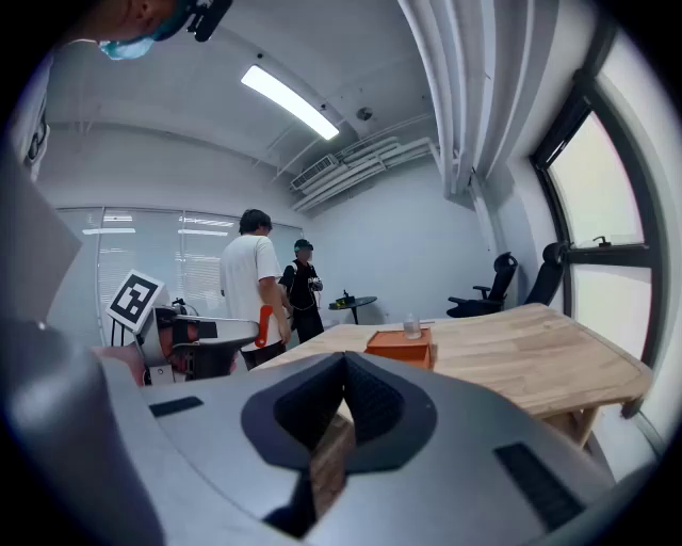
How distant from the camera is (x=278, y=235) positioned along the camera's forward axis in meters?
2.770

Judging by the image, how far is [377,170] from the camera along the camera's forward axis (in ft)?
7.516

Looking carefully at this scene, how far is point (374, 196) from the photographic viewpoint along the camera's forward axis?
2.647m

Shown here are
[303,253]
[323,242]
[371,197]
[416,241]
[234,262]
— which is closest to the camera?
[234,262]

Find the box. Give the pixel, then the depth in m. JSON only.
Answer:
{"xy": [400, 344], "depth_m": 0.546}

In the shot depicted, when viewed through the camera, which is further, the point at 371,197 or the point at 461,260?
the point at 371,197

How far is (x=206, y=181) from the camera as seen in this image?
1751 mm

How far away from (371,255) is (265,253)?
2062 mm

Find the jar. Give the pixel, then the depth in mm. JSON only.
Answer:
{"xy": [410, 325], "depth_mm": 573}

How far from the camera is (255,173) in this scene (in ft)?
7.960

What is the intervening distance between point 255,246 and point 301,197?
2.707 meters

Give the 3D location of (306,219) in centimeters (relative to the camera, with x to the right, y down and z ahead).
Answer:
(-80.5, -115.5, 334.0)

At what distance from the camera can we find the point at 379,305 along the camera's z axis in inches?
106.56

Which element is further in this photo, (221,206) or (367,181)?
(367,181)

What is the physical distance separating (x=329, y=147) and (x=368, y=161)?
0.863m

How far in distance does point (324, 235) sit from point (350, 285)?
115.4cm

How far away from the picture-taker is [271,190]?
8.824 feet

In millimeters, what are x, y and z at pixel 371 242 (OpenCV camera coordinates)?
(476, -516, 2720)

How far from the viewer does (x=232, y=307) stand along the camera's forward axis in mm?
908
